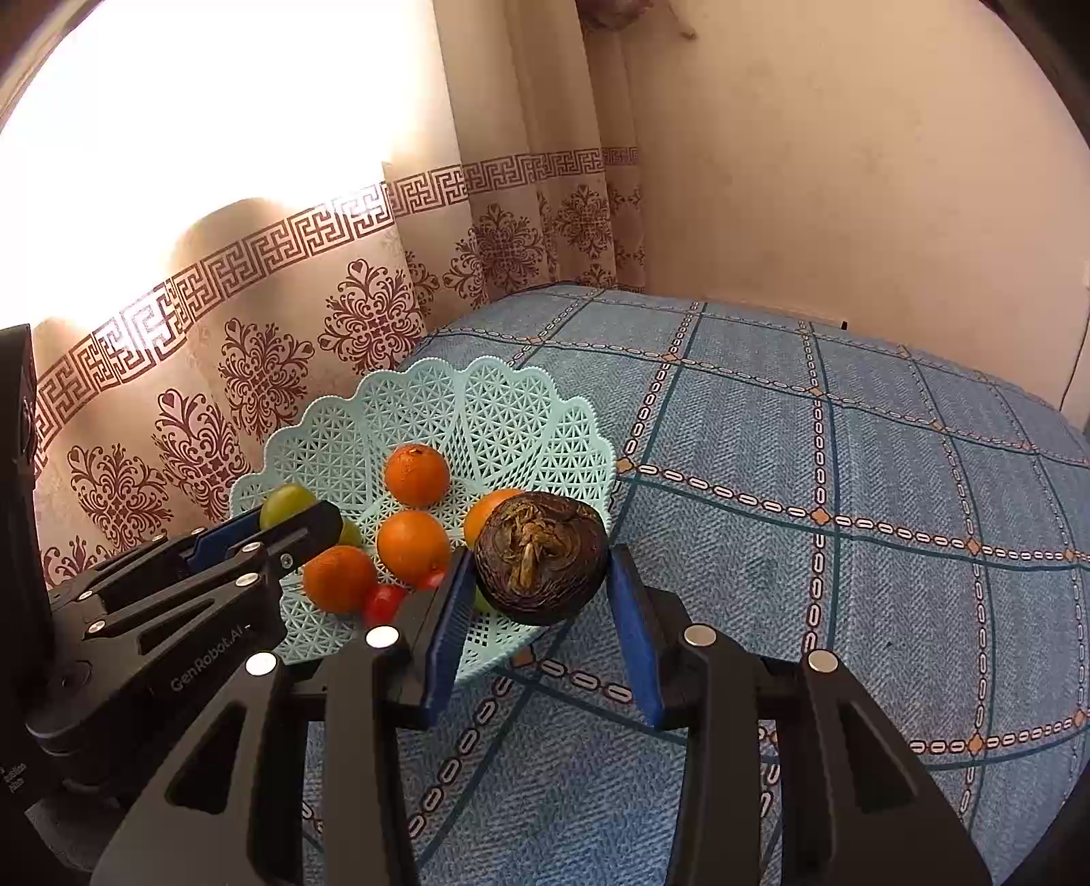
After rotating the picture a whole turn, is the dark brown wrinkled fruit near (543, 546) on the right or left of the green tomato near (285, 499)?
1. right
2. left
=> 1. right
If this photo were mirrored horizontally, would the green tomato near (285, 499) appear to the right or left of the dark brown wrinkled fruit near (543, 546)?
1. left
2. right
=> 2. right
